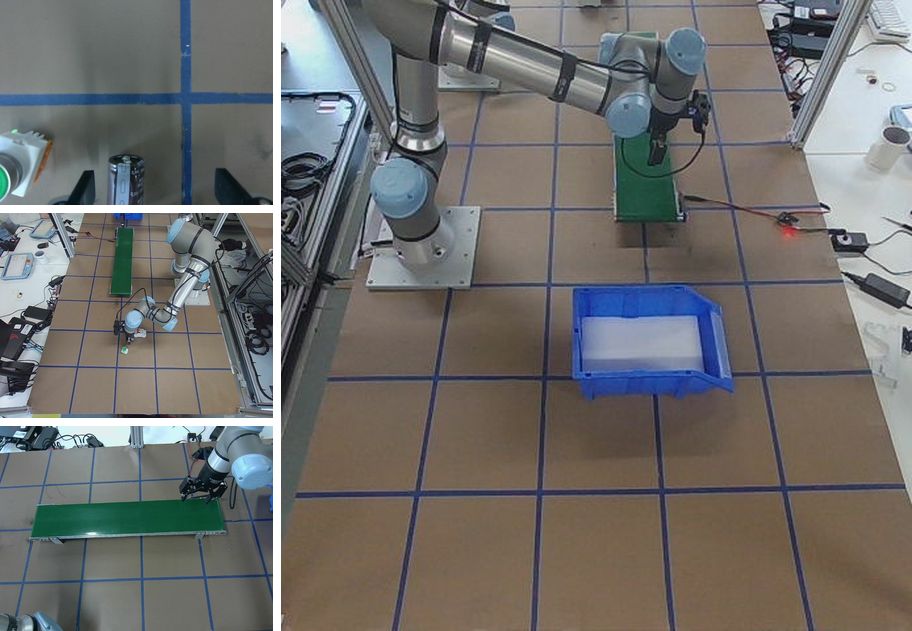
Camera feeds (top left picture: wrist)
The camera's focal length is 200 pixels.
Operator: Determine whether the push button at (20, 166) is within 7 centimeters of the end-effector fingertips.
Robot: no
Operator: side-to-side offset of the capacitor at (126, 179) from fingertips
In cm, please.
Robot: left by 2.1 centimeters
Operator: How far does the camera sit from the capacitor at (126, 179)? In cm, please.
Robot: 14.9 centimeters
